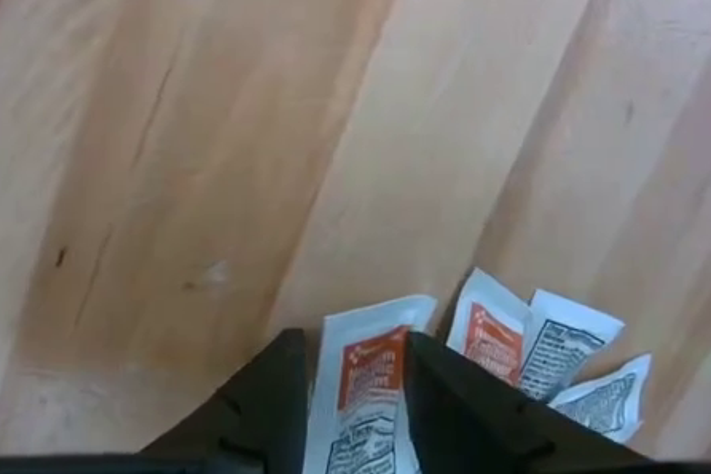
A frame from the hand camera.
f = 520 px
sideways alignment to the packets at x=359, y=425: 0.1 centimeters to the right
up-down alignment to the packets at x=359, y=425, tool frame: 2.2 centimeters down
